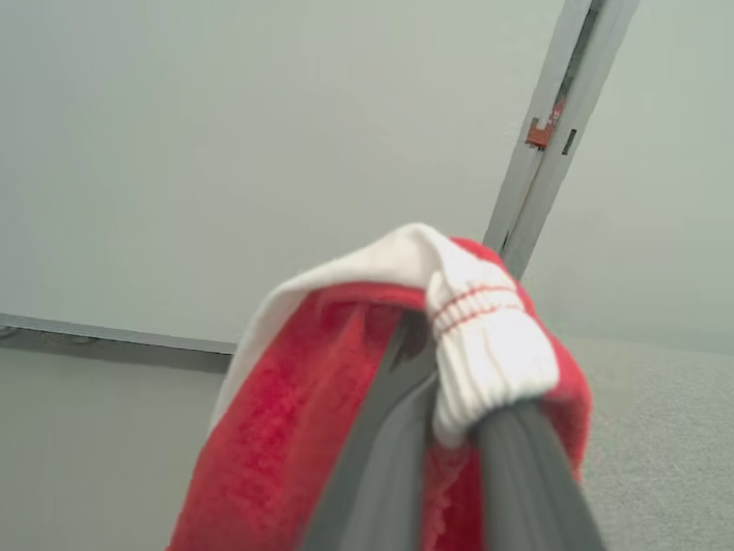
The spot at (55, 526) is how far from the spot at (184, 368)? Measure in metres. Leave out the unit.
Answer:
0.270
Compute the depth of the spot at (359, 180) in camera coordinates. Measure in metres. Leave out the unit.
Answer:
0.648
Which is farther away in this picture, the spot at (481, 360) or the spot at (55, 526)?
Answer:
spot at (55, 526)
Identify the one closer to the camera: the spot at (84, 220) or the spot at (184, 368).
Answer:
spot at (84, 220)
How far does the camera sit from the spot at (200, 181)? Measure in metres. Leave out the unit.
Answer:
0.647
Give me the range from the camera to the spot at (547, 203). Measure in metres. Leave out the unit.
Answer:
0.666
